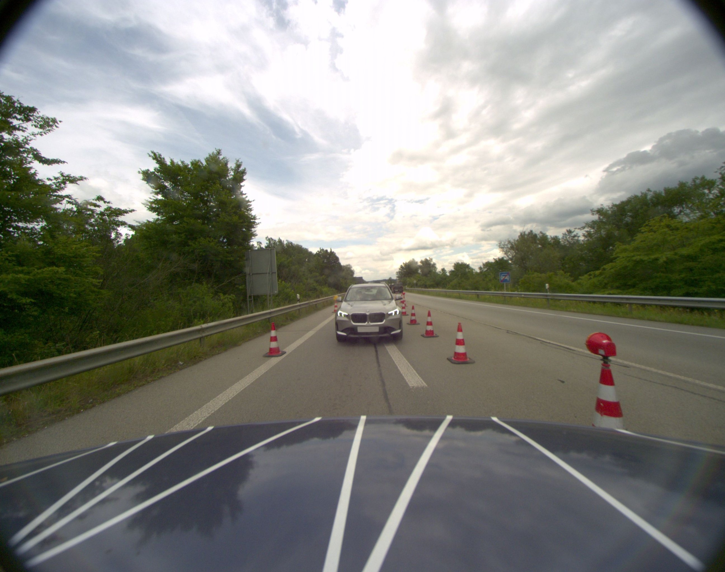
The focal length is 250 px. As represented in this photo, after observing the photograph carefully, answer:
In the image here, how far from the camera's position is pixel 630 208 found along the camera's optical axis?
5363cm

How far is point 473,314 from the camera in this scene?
42.4 ft

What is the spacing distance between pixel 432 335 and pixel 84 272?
27.6 feet

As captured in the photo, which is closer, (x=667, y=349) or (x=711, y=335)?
(x=667, y=349)

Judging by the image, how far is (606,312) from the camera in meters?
11.6

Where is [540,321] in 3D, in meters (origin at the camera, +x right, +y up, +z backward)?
(6.97, -1.29, -10.03)

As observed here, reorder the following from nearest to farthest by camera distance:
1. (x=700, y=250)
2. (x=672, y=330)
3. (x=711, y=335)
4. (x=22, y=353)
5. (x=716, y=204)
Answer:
(x=22, y=353) → (x=711, y=335) → (x=672, y=330) → (x=700, y=250) → (x=716, y=204)

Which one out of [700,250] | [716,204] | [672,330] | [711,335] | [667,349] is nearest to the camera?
[667,349]

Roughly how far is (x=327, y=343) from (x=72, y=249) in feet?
19.9

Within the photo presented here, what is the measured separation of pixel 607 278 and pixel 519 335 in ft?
37.7

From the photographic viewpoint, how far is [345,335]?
21.2 feet

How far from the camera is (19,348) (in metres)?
4.68

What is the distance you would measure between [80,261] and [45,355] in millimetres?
1973

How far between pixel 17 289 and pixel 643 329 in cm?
1474

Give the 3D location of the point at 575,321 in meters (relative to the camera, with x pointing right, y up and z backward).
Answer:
(8.10, -1.24, -9.75)

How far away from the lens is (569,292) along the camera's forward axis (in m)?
17.0

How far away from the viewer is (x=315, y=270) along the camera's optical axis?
156 feet

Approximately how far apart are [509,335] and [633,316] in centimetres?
592

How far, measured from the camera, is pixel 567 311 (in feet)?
40.1

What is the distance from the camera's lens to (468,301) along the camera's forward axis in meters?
21.3

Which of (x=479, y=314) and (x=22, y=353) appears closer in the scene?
(x=22, y=353)

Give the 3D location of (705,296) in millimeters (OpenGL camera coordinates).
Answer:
(14485, -334, -10798)
